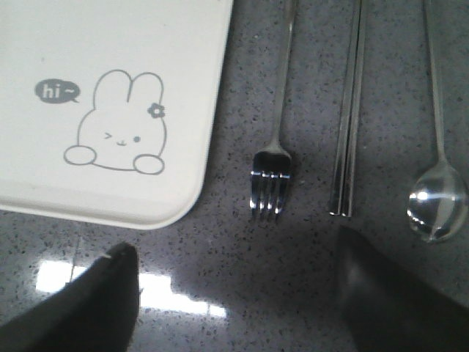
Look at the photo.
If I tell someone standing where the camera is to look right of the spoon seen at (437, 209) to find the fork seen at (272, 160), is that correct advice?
No.
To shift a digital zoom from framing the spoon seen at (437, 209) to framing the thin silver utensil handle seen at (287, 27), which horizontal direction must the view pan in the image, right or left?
Left.
